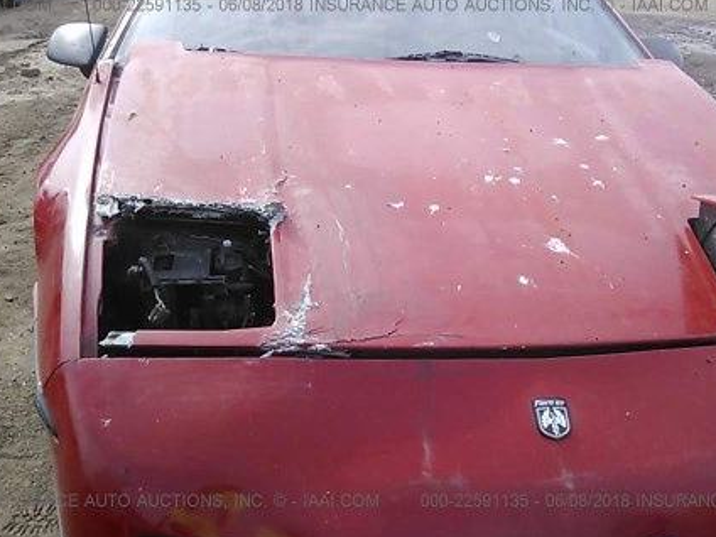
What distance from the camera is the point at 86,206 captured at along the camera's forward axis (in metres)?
2.05

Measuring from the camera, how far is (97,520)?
1.58 meters

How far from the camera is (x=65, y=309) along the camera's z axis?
5.95 ft

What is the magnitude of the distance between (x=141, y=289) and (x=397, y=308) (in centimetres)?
56

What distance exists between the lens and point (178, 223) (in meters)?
2.07

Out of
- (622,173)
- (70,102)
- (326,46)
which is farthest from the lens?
(70,102)

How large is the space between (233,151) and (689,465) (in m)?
1.30

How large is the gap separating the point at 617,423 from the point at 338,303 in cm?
60

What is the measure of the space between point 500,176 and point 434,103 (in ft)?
1.36

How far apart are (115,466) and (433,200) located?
3.14 ft

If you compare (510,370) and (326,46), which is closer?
(510,370)

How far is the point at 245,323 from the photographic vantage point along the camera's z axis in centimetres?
188

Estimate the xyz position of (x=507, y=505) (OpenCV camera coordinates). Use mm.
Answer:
(263, 417, 1543)

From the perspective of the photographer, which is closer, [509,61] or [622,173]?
[622,173]

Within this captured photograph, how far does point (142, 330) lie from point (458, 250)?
0.69 metres

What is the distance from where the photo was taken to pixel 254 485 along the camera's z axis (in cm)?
154

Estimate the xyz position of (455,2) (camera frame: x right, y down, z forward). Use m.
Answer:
(0.34, -0.94, 3.17)

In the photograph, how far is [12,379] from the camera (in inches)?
121

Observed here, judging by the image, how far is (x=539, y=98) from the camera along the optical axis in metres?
2.64

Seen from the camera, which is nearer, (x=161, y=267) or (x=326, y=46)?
(x=161, y=267)

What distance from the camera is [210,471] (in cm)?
156

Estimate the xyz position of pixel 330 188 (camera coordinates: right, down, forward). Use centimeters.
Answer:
(-7, -19, 213)

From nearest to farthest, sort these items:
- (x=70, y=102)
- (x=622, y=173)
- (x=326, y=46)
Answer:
(x=622, y=173) < (x=326, y=46) < (x=70, y=102)
